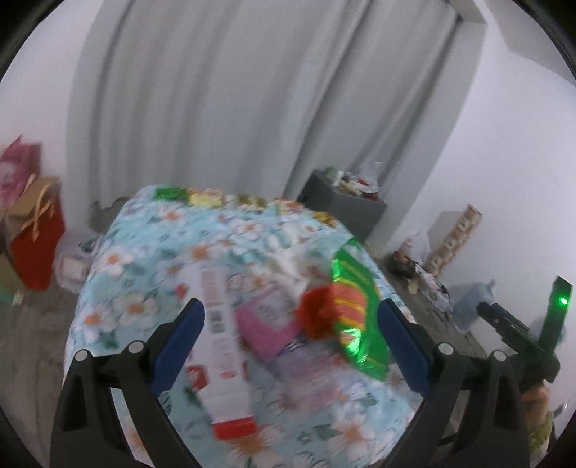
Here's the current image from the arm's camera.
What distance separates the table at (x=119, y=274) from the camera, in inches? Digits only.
9.5
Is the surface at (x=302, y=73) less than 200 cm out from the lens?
Yes
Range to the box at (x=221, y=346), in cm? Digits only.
18.3
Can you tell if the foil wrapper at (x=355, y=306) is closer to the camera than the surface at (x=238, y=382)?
No
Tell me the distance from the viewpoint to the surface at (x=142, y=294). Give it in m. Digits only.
0.237
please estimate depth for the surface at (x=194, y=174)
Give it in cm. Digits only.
115.3
